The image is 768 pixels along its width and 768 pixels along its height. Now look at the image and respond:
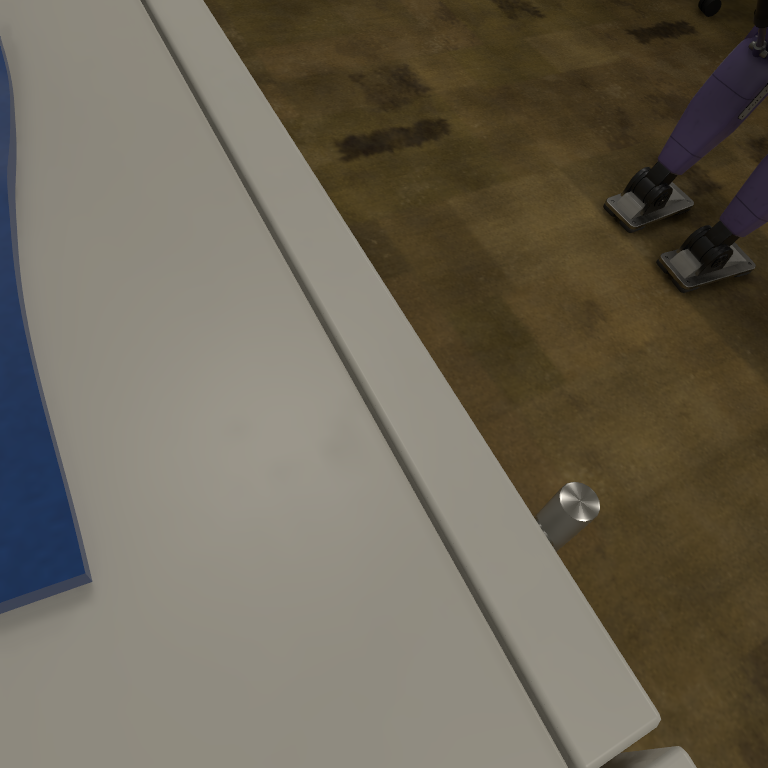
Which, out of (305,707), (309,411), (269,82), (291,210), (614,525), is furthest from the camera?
(269,82)

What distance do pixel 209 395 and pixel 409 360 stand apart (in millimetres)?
42

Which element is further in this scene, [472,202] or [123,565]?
[472,202]

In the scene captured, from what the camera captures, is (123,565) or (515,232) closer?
(123,565)

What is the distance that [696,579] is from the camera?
3.211ft

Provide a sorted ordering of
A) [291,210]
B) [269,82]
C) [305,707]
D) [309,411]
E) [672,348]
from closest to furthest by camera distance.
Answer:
[305,707], [309,411], [291,210], [672,348], [269,82]

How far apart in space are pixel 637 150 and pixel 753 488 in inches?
35.93

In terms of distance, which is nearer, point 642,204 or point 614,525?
point 614,525

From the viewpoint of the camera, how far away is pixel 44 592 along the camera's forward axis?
0.096 meters

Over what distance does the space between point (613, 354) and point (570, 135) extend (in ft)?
2.219

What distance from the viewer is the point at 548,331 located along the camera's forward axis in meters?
1.213

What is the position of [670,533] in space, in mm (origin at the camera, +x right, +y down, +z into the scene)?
(461, 241, 1015)

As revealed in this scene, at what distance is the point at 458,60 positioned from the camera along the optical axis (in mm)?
1691

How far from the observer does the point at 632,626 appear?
924mm

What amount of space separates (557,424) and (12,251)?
1.046 meters

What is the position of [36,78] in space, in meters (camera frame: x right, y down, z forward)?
(-0.091, -0.080, 0.166)

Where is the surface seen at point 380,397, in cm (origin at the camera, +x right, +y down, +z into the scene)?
(-0.1, 0.3, 13.0)

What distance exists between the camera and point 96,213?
14.3 centimetres

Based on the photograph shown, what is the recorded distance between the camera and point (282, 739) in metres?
0.093

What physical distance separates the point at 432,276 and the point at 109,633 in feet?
3.890

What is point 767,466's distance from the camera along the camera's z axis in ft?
3.654

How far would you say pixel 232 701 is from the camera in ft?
0.310

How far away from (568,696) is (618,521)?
0.988 m
